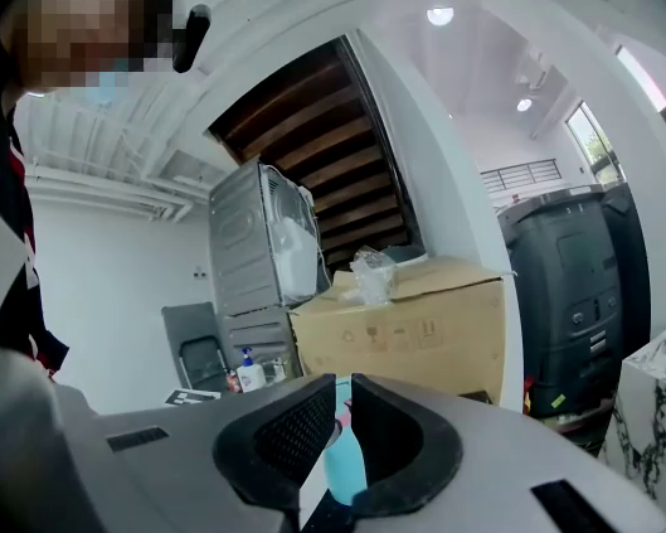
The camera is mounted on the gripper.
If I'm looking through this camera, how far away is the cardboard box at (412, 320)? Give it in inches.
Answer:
Around 14.2in.
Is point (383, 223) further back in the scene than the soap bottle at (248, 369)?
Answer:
Yes.
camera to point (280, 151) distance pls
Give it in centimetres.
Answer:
Around 163.8cm.
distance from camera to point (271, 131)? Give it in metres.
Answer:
Around 1.489m.
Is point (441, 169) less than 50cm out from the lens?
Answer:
No.
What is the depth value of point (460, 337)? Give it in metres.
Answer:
Around 0.324m.
